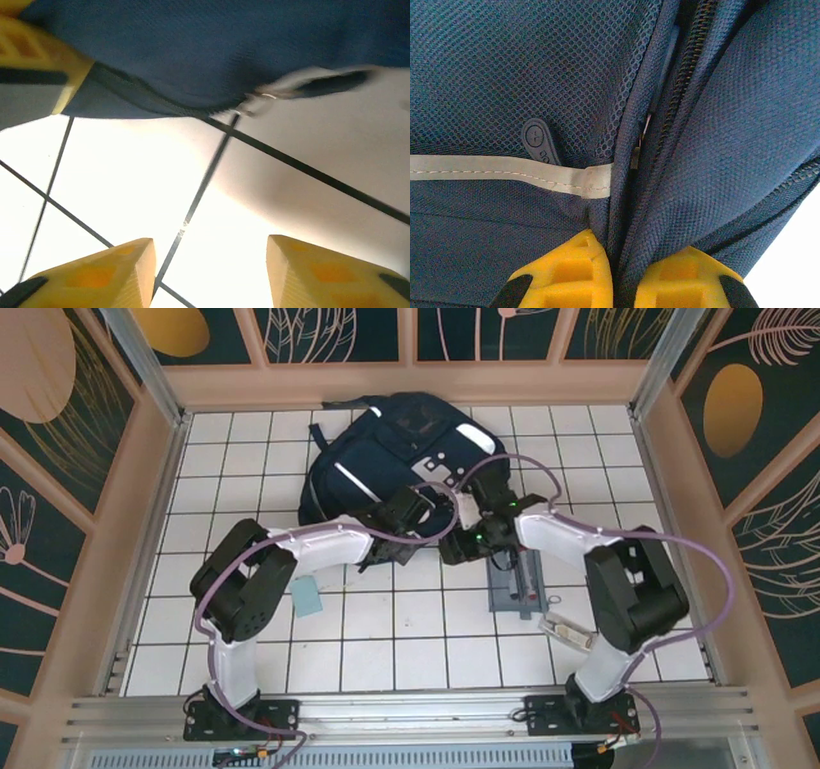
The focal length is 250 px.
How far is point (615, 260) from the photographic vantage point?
0.245 feet

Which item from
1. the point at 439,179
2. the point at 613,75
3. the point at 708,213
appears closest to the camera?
the point at 708,213

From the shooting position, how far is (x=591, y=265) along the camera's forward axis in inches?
2.74

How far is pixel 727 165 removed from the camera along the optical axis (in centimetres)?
6.3

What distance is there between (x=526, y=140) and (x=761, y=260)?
0.358ft

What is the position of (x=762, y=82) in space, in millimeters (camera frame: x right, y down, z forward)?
(36, -17, 61)

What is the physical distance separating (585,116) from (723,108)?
0.052 metres

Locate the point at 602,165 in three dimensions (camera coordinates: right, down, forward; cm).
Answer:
(-0.4, 0.3, 8.6)

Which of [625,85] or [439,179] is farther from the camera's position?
[439,179]

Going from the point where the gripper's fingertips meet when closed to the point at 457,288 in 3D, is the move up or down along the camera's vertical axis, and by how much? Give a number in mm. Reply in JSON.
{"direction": "down", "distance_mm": 36}

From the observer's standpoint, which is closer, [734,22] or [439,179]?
[734,22]

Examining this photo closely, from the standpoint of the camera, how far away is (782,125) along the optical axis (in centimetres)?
6.0

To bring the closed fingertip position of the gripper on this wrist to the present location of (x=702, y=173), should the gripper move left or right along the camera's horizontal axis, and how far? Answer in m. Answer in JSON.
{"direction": "right", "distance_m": 0.021}

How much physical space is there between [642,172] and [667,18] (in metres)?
0.047

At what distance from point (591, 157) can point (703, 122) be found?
0.041 metres

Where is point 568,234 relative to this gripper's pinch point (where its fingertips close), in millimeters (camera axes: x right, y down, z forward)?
(-22, 1, 21)

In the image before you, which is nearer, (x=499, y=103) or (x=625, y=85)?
(x=625, y=85)

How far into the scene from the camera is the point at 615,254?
0.076 metres

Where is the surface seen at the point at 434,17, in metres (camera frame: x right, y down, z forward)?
(-0.068, -0.052, 0.095)

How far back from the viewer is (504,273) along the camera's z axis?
0.412ft

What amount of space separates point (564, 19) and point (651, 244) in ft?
0.269

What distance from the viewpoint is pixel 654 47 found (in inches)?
3.05

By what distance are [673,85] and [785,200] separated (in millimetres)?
50

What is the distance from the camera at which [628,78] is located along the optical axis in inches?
3.16

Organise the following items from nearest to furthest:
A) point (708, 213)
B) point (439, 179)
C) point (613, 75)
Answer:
point (708, 213), point (613, 75), point (439, 179)

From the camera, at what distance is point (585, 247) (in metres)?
0.080

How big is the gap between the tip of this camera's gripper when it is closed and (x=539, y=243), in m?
0.045
